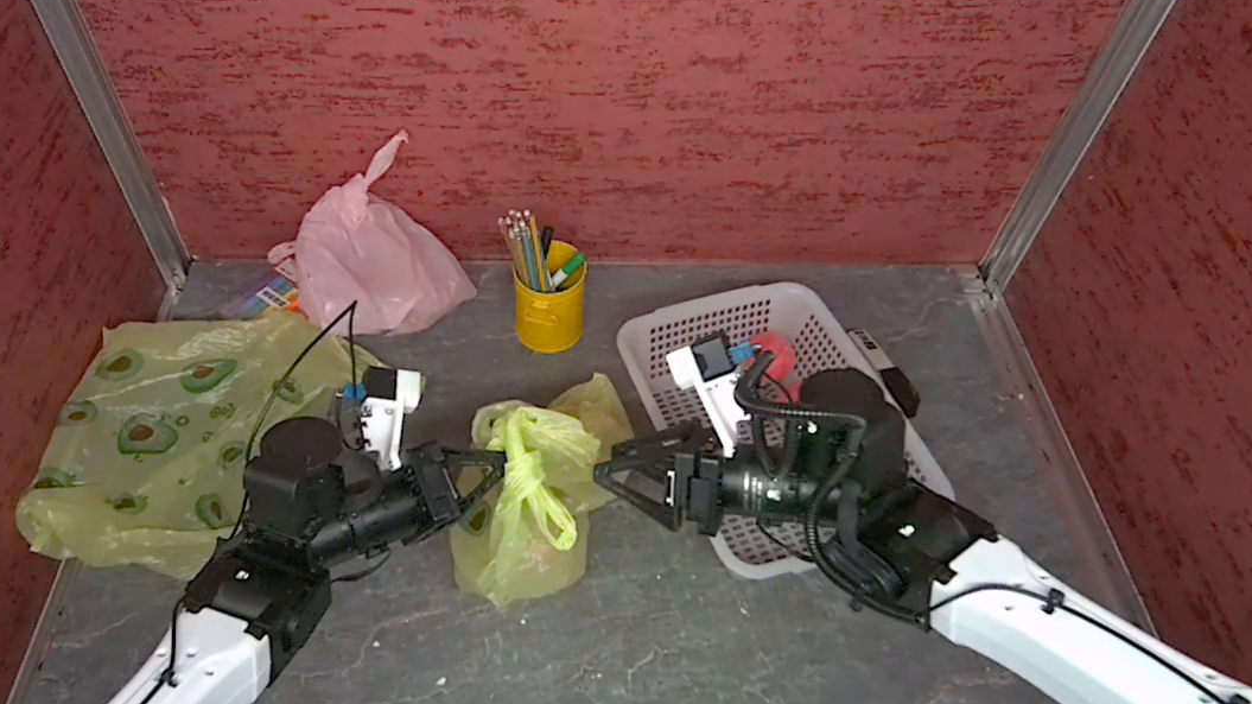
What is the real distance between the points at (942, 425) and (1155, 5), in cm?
51.9
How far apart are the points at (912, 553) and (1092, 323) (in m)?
0.681
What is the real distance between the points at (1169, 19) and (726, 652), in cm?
83.5
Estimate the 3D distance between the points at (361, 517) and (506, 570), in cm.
16.9
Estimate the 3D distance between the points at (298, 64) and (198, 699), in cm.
74.6
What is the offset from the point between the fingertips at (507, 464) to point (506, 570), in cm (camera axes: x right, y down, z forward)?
-0.2, 9.8, 1.9
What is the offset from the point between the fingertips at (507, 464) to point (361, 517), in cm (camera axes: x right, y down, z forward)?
-10.8, 2.8, -9.3
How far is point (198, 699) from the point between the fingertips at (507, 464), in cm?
31.7
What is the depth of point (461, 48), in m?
0.997
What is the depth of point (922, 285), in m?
1.217
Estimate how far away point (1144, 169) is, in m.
0.975
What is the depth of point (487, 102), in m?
1.053
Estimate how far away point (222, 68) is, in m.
1.023
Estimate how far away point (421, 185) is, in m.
1.165
